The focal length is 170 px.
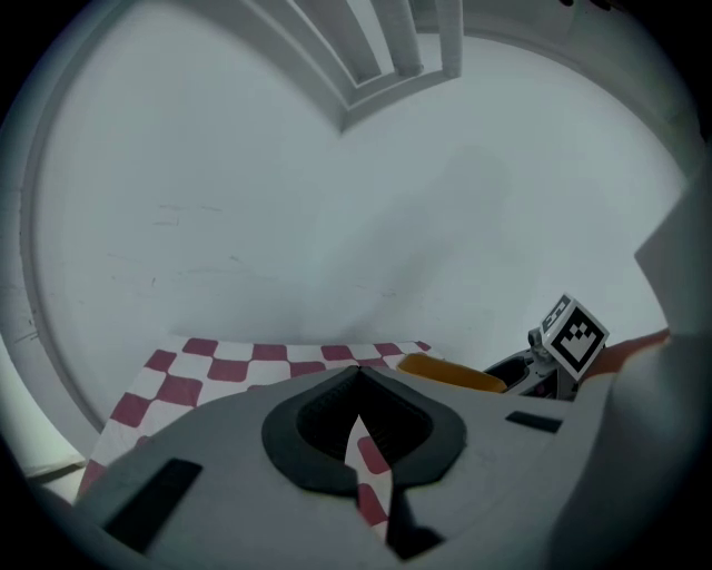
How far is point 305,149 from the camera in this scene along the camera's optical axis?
1.769 feet

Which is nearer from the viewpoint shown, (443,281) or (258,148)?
(258,148)

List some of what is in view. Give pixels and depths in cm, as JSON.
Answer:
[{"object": "cloth", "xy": [223, 363], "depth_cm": 28.9}]

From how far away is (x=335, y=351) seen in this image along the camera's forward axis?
45.3 cm

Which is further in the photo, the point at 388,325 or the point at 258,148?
the point at 388,325

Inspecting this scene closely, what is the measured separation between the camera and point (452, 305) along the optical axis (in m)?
0.584

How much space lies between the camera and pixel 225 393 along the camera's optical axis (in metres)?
0.229

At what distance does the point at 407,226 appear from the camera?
2.014 ft

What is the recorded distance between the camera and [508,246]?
0.478 metres

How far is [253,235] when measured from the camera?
0.482 metres

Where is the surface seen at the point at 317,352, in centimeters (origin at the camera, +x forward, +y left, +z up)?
(42.8, 10.7, -18.3)

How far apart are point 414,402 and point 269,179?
64.6cm

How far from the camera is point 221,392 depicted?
228 millimetres

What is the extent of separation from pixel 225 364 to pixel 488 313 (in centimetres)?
82.0

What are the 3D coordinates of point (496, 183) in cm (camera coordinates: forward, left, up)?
(45.9, -51.5, 37.6)

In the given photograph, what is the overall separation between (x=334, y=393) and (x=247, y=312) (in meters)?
0.597

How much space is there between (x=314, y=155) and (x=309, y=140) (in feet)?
0.206
